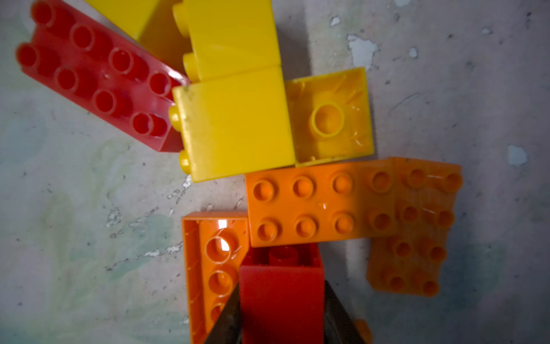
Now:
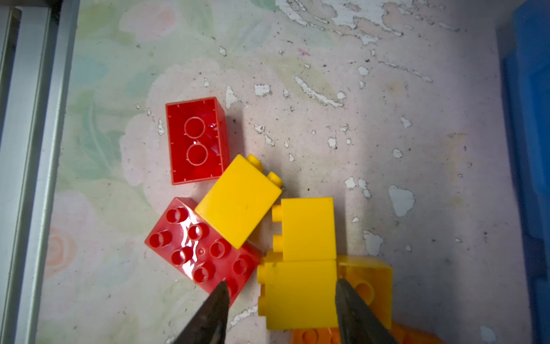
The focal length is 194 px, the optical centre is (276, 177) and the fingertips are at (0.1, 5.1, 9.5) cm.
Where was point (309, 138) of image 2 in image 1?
out of view
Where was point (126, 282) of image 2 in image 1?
[40, 154]
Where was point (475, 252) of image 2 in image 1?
[510, 45]
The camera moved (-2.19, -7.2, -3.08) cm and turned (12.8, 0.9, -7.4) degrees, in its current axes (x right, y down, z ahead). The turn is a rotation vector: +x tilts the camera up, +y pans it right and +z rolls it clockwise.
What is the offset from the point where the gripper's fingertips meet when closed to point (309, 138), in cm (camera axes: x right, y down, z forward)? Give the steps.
Match in image 1: out of view, so can't triangulate
Depth: about 14.4 cm
Right of the camera: about 2.5 cm
Down from the camera: about -2.7 cm
From the fingertips = (right, down, depth) - fingertips = (2.5, -2.7, 14.4) - (0.1, 5.1, 9.5) = (2.4, -7.8, 4.9) cm
Would closing now pinch that exact spot? no
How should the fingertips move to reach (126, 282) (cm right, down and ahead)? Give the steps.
Match in image 1: (40, 154)
Lens distortion: small
With the camera's turn undone = (40, 154) rotated by (-12.8, -0.9, 7.4) degrees = (39, 167)
Parallax in y = 167 - 282 = -115 px
Pixels from centre = 167 - 177 = -10 px
Depth = (focal length * move down - pixels from centre * move ahead) / parallax = (194 * (-7.2) - (-10) * (-3.08)) / (-115) = (-1396.8 - 30.8) / (-115) = -1427.6 / (-115) = 12.4 cm
Right of the camera: about -9.7 cm
Down from the camera: about 6.3 cm
From the fingertips = (right, down, depth) - fingertips = (-9.7, 6.3, 12.4) - (0.1, 5.1, 9.5) = (-9.8, 1.2, 2.9) cm
Would closing now pinch that exact spot? no
